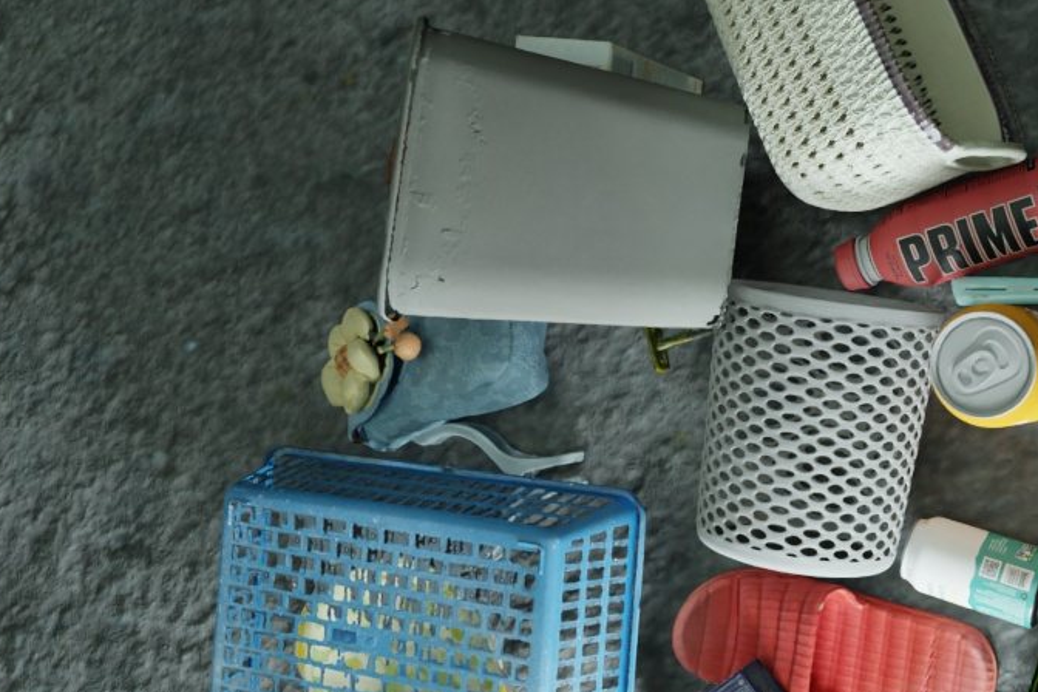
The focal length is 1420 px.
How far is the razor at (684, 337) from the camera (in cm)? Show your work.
Edge pixels: (644, 336), (761, 308)
True size across the view ≈ 9.3 cm
Apparent size = √((761 − 644)² + (336 − 308)²) = 120 px
Distance = focal length × true size / apparent size = 1420 × 9.3 / 120 = 110.1 cm
